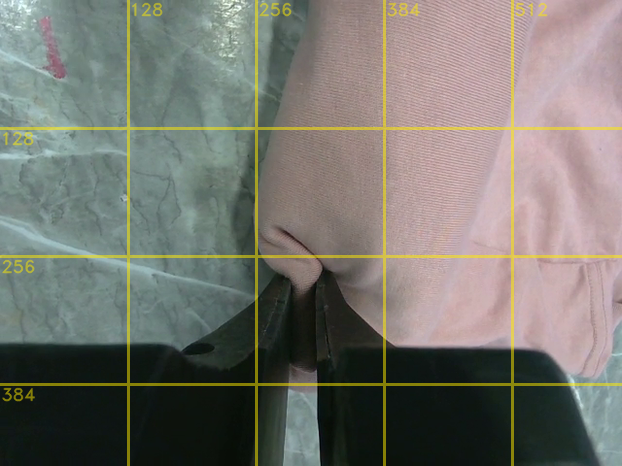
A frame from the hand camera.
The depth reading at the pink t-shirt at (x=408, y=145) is 0.118 m.
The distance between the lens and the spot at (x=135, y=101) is 0.125 m.
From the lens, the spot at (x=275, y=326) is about 0.091 m away.
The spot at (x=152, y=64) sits 0.124 m from the camera.
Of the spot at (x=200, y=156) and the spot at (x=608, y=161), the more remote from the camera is the spot at (x=608, y=161).
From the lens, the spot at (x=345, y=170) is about 0.122 m away.
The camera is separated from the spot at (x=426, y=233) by 0.128 m.
